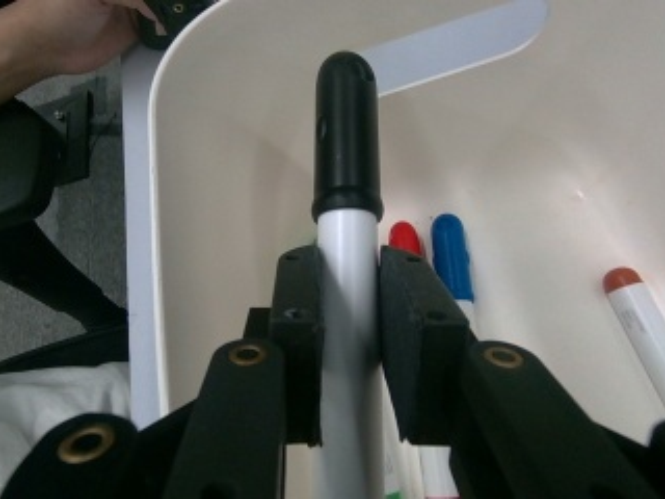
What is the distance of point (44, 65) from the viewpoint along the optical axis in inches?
11.61

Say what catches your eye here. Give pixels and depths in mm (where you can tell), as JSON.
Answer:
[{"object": "black cap", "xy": [346, 134], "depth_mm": 109}, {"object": "blue-capped marker", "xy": [451, 254], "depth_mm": 223}, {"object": "red-capped marker", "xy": [404, 238]}]

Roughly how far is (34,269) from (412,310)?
43.3cm

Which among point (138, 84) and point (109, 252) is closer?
point (138, 84)

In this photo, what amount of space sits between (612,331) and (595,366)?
1.8cm

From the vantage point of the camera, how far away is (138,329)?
0.849 feet

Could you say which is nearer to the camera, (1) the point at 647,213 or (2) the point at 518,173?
(1) the point at 647,213

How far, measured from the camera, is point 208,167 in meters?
0.145

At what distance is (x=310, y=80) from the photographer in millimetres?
167

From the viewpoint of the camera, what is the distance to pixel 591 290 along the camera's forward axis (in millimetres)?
220

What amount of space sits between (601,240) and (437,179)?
0.272 ft

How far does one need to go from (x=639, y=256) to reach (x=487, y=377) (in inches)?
7.65

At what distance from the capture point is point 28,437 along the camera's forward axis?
320mm

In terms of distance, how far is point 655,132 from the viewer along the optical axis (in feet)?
0.627

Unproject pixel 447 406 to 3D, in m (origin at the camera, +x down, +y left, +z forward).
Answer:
(0.026, -0.019, 0.076)

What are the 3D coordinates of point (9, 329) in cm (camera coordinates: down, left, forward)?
(19.5, 78.8, 104.4)

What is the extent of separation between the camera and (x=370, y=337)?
3.66 inches

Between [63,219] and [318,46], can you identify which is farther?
[63,219]
